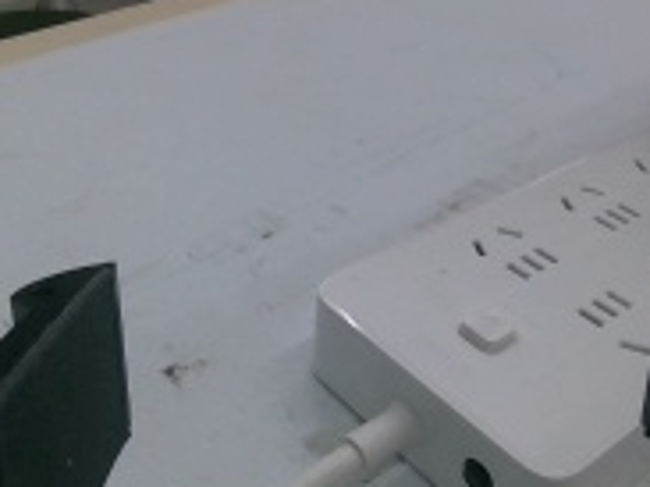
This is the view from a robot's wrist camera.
Distance (point <278, 143>, the power strip at <634, 268>): 17 centimetres
the power strip at <634, 268> depth from viewpoint: 22 centimetres
point <278, 143> distance to camera: 34 centimetres
point <495, 247> camera range: 23 centimetres
point <413, 460>-point <179, 175> closer to camera: Point <413, 460>
camera distance difference point <356, 204> vs point <360, 431>: 12 centimetres
depth at point <339, 364>: 21 centimetres
